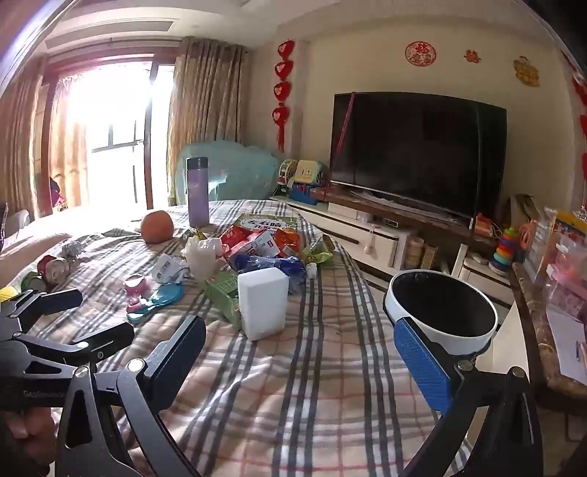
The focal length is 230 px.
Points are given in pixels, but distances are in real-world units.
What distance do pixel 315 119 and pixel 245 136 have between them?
44.25 inches

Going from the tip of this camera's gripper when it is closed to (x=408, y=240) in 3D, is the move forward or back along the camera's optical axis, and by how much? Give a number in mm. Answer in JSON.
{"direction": "forward", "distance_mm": 1036}

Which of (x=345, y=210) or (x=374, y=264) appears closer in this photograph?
(x=374, y=264)

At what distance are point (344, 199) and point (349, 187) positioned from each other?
9.21 inches

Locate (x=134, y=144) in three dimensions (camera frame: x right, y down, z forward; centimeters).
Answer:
(-237.6, -156.2, 236.9)

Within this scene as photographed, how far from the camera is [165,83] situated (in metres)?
1.918

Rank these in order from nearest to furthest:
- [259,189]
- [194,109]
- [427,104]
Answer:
[427,104]
[259,189]
[194,109]

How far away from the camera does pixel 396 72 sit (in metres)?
1.207

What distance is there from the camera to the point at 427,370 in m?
0.072

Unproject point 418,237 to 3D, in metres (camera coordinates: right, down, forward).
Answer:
(0.701, -0.081, 1.173)

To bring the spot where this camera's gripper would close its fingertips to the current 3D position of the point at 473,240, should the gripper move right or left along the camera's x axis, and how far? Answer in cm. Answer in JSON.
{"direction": "right", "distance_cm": 86.9}

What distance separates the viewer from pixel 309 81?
1.754 metres

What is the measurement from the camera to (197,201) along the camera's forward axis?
0.554m

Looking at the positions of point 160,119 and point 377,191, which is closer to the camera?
point 377,191

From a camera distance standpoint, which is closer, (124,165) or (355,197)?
(355,197)

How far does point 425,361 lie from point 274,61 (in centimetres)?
299.9

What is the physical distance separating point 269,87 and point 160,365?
9.297 feet

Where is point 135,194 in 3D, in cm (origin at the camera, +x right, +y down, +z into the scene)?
(-246.4, -86.7, 270.6)

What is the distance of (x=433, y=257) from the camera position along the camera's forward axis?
1.049 metres

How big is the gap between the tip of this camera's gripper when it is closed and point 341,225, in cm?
136.8

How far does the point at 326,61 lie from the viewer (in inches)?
61.76

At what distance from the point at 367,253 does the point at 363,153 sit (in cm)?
69.3

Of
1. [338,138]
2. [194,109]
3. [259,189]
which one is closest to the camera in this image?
[338,138]

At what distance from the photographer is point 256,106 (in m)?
2.316

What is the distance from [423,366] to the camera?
0.076 metres

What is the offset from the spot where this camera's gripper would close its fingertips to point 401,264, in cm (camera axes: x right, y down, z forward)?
(59.0, 3.8, 106.0)

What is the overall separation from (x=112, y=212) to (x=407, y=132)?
390.6cm
